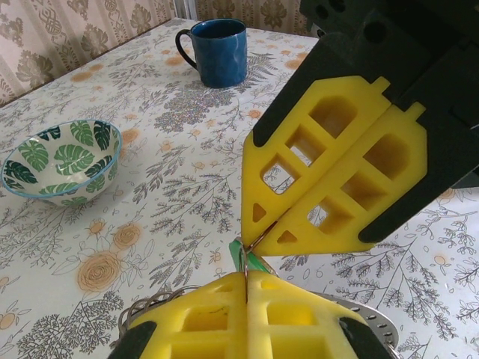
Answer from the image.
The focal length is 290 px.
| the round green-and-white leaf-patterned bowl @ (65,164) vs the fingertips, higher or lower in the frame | higher |
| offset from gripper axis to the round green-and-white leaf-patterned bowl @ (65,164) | left: 21.9 centimeters / down: 6.6 centimeters |
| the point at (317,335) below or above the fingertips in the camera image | below |
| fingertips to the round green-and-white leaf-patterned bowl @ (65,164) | 34.5 centimeters |
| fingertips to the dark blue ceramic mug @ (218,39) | 41.1 centimeters |
